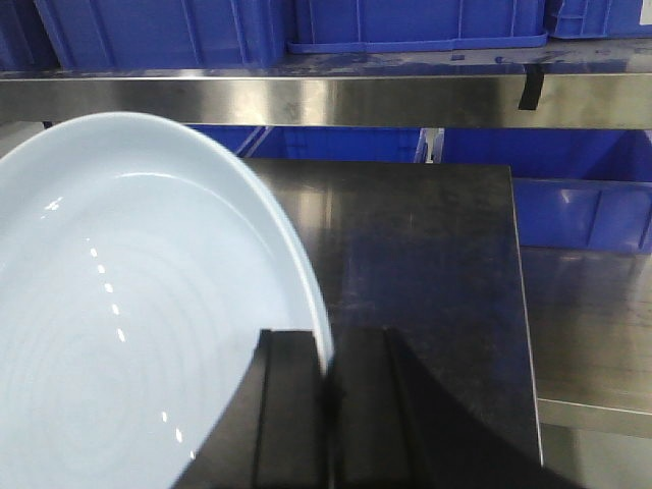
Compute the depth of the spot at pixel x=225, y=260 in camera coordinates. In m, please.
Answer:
0.154 metres
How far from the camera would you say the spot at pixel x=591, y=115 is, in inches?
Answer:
21.7 inches
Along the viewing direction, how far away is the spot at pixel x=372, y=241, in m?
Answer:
0.495 metres
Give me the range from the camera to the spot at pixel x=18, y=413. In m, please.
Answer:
0.163 metres
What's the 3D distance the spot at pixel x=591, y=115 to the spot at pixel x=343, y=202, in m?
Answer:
0.282 metres
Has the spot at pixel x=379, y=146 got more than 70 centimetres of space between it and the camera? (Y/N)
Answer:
Y
